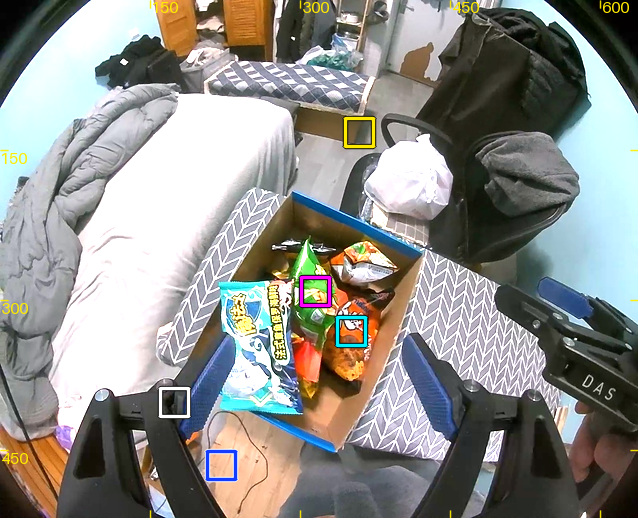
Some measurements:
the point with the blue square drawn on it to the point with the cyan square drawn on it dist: 1094 mm.
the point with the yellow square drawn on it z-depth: 1573 mm.
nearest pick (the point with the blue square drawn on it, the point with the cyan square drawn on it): The point with the cyan square drawn on it.
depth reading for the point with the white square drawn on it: 71 mm.
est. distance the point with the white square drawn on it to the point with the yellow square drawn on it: 1863 mm.
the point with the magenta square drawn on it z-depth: 281 mm.
